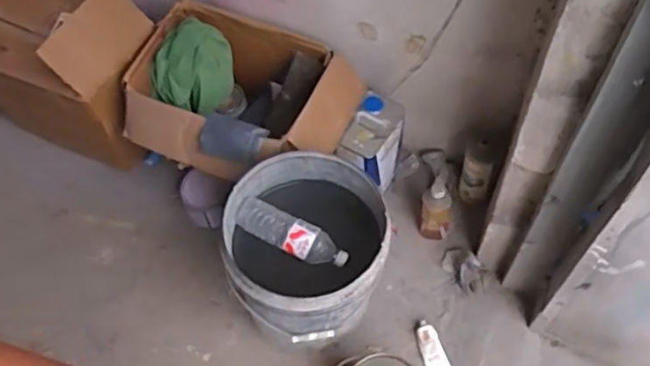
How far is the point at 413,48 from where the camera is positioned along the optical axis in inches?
53.23

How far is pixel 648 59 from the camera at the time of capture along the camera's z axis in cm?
83.7

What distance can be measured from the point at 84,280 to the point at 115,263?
8.7 centimetres

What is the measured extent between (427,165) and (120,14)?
855mm

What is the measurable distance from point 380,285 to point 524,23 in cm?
68.2

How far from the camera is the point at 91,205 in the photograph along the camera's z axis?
1629 mm

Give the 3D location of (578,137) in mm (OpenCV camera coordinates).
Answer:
(422, -77, 1025)

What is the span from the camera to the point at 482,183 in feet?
4.828

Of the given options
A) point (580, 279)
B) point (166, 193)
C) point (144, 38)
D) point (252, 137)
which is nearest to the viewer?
point (580, 279)

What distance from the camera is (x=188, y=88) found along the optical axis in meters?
1.468

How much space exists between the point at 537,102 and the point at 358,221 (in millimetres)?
562

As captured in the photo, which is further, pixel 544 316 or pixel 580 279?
pixel 544 316

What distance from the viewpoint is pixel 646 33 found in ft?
2.669

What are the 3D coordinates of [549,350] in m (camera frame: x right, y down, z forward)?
(0.510, 0.378, 1.434)

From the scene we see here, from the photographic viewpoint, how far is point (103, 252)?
4.874ft

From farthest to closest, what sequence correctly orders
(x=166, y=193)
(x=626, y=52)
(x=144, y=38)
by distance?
1. (x=166, y=193)
2. (x=144, y=38)
3. (x=626, y=52)

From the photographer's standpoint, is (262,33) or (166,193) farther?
(166,193)

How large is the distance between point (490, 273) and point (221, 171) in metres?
0.666

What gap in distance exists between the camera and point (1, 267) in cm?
149.9

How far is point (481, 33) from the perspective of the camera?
4.202 ft

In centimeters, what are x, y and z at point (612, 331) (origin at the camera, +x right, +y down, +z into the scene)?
(57.2, 29.2, 124.7)

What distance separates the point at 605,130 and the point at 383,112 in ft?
1.838

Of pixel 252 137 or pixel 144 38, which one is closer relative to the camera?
pixel 252 137
